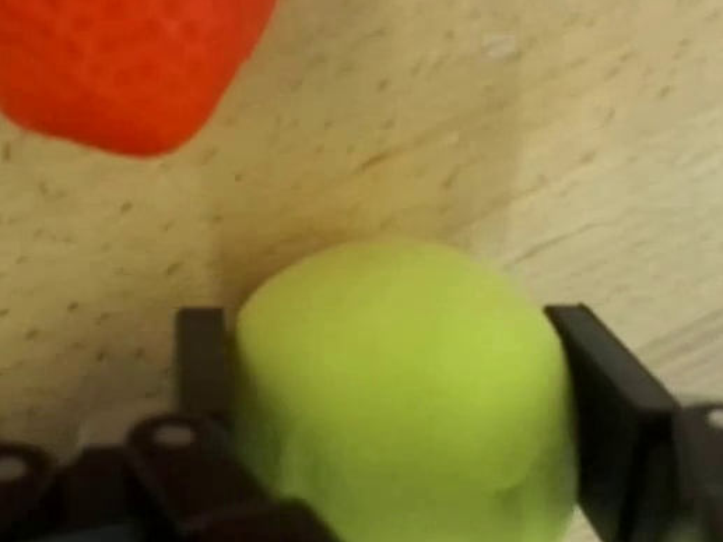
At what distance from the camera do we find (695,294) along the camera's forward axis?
0.199 meters

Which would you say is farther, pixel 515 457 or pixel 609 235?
pixel 609 235

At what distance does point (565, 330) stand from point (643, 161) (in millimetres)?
41

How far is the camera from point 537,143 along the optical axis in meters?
0.179

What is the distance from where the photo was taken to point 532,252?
0.615ft

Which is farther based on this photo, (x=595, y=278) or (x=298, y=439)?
(x=595, y=278)

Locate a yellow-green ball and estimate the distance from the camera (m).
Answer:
(409,456), 0.137 m

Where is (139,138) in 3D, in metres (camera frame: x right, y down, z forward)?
(-0.027, -0.016, 0.124)

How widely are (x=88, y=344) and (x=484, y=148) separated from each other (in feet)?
0.248

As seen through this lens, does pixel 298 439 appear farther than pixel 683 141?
No

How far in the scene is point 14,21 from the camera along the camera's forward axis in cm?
11.2

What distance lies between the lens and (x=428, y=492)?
0.136 meters

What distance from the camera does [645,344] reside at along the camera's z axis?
0.201 m

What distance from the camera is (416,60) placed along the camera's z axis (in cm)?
16.8

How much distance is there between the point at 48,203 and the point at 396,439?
7.0 centimetres

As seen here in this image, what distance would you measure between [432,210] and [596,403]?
4.9cm

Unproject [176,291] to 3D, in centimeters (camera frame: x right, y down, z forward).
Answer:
(-3.2, 0.3, 17.5)

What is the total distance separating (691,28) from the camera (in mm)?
176
